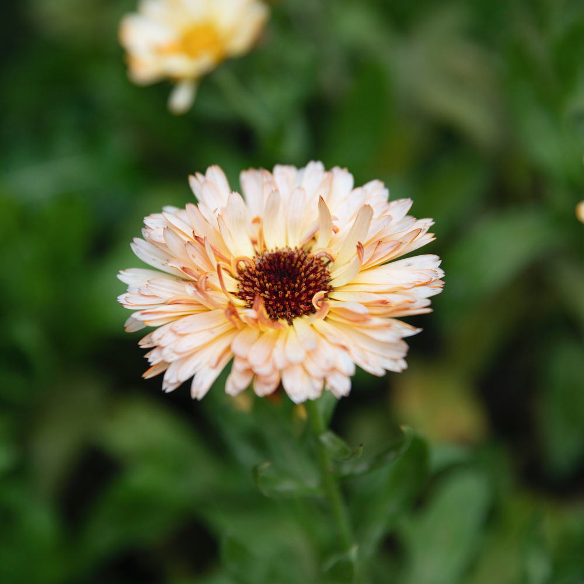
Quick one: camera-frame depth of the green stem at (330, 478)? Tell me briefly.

Looks like 17.0 centimeters.

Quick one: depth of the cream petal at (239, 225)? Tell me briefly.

Looks like 16.5 centimeters.

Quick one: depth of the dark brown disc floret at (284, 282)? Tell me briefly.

Looks like 17.2 centimeters.

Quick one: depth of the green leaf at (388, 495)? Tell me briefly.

Looks like 18.9 centimeters.

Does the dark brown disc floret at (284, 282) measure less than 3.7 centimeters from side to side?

yes

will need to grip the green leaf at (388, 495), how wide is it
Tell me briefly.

1.3 centimeters, roughly.

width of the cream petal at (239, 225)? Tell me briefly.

Somewhere near 0.5 centimeters.

